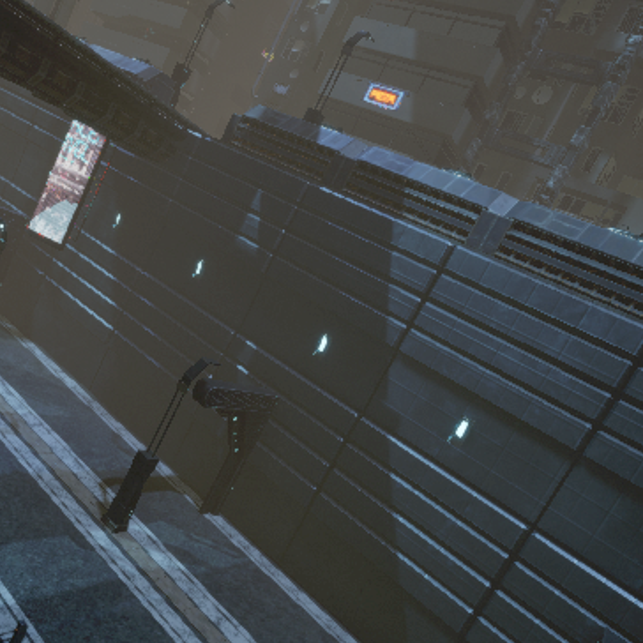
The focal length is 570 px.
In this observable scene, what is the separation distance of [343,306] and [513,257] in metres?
5.43

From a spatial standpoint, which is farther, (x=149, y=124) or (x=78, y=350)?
(x=78, y=350)

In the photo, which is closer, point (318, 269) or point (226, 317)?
point (318, 269)

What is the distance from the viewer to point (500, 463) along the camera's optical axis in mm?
15557

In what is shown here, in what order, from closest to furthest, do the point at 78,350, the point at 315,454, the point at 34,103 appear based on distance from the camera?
the point at 315,454 → the point at 78,350 → the point at 34,103

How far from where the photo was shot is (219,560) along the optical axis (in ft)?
55.5

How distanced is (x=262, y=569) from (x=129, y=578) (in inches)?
193

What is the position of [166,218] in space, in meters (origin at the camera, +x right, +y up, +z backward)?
(-6.40, 4.12, -23.91)

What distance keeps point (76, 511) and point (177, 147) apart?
15360 mm

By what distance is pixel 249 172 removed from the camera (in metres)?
22.1

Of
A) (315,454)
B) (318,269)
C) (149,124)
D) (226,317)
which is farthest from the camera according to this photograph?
(149,124)

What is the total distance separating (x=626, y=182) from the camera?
31.7 m

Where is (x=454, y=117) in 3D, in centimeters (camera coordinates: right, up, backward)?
(653, 980, -2910)

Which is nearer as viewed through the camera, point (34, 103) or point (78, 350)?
point (78, 350)

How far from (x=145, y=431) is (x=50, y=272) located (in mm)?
10061

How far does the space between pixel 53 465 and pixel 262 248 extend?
10.3 meters

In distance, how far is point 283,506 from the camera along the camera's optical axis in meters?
18.7

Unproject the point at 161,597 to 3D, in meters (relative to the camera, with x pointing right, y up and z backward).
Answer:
(-4.18, -7.25, -13.99)

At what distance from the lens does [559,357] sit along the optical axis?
50.0ft

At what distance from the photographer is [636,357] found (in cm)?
1441

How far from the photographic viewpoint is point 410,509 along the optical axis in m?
16.3

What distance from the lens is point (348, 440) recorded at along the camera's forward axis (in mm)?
18221

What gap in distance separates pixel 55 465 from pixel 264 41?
43.1 metres
